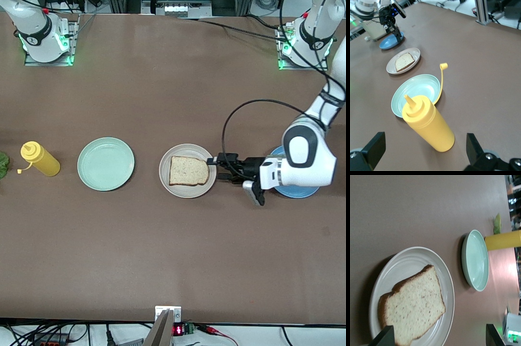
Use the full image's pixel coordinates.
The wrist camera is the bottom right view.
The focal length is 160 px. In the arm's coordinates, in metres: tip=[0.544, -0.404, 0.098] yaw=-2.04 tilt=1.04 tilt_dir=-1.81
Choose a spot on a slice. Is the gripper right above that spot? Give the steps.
Slice: at (414, 305)
Where the gripper would land: (386, 319)
Offset right in the image ≈ 0.052 m
Offset up in the image ≈ 0.013 m
Image right, in the arm's axes = (cos(yaw), sin(yaw)) = (cos(-2.04), sin(-2.04)) = (-0.452, -0.892)
Image up, in the arm's axes = (-sin(yaw), cos(yaw)) = (0.892, -0.452)
Move = offset right * image right + offset up * image up = 0.052 * (-0.452, -0.892) + 0.013 * (0.892, -0.452) = (-0.012, -0.052) m
New position = tip + move = (0.544, -0.404) + (-0.012, -0.052) = (0.532, -0.456) m
Distance to move = sqrt((-0.012)^2 + (-0.052)^2) = 0.053 m
Lined up (within 0.02 m)? 0.053 >= 0.02, so no
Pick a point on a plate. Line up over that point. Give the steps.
Plate: at (449, 287)
Where the gripper would land: (386, 319)
Offset right in the image ≈ 0.161 m
Offset up in the image ≈ 0.040 m
Image right, in the arm's axes = (cos(yaw), sin(yaw)) = (cos(-2.04), sin(-2.04)) = (-0.452, -0.892)
Image up, in the arm's axes = (-sin(yaw), cos(yaw)) = (0.892, -0.452)
Move = offset right * image right + offset up * image up = 0.161 * (-0.452, -0.892) + 0.040 * (0.892, -0.452) = (-0.037, -0.162) m
New position = tip + move = (0.544, -0.404) + (-0.037, -0.162) = (0.507, -0.566) m
Distance to move = sqrt((-0.037)^2 + (-0.162)^2) = 0.166 m
Lined up already (within 0.02 m)? 0.166 >= 0.02, so no
